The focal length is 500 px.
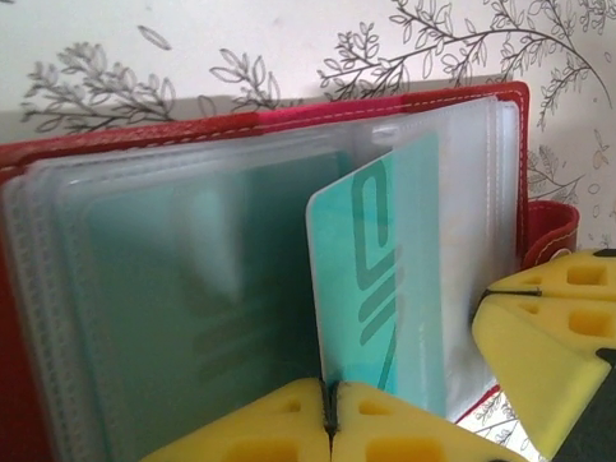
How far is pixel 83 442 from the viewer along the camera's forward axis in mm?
85

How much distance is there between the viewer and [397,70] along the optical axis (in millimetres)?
122

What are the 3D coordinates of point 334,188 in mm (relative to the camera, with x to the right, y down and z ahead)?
(5, -7, 86)

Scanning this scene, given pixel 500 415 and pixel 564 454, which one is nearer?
pixel 564 454

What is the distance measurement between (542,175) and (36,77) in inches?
6.38

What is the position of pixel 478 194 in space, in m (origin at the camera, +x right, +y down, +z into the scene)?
(0.049, -0.010, 0.140)

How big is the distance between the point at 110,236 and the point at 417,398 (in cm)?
8.6

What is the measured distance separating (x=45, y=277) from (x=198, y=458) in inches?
1.42

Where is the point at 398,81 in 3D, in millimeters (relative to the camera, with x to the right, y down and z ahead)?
(23, -37, 123)

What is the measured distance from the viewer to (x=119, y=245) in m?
0.083

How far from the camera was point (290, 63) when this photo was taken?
0.336ft

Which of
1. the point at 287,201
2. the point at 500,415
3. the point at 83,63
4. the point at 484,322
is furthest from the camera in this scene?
the point at 500,415

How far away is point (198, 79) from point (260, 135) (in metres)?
0.016

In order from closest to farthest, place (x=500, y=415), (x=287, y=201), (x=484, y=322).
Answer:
1. (x=287, y=201)
2. (x=484, y=322)
3. (x=500, y=415)

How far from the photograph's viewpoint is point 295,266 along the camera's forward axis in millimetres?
107

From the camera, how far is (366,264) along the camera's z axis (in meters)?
0.098

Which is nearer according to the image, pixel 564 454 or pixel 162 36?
pixel 162 36

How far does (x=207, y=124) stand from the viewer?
9.2cm

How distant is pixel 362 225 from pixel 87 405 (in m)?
0.057

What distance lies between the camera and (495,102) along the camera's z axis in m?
0.141

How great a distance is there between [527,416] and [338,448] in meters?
0.083

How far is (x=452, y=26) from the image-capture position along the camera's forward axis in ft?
0.436

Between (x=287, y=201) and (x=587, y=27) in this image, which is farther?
(x=587, y=27)
